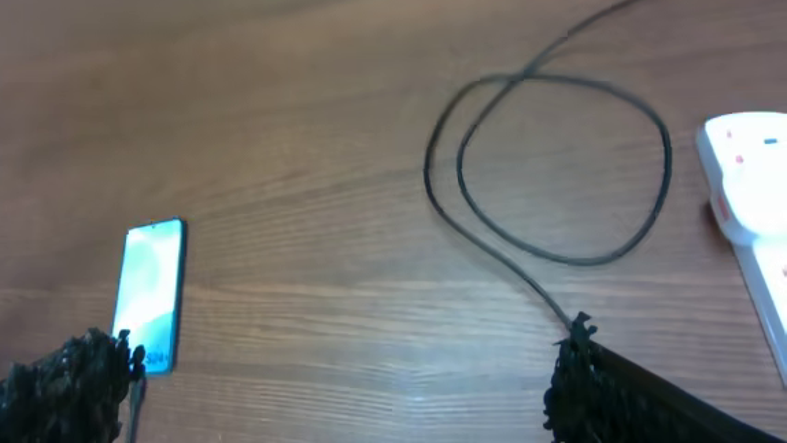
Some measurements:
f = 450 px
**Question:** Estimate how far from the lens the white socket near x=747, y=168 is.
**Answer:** 0.299 meters

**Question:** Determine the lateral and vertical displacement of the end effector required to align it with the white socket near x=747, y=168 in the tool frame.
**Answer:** right 0.272 meters, down 0.037 meters

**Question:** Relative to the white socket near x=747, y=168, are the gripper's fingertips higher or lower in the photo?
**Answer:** lower

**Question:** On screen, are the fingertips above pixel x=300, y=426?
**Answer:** yes

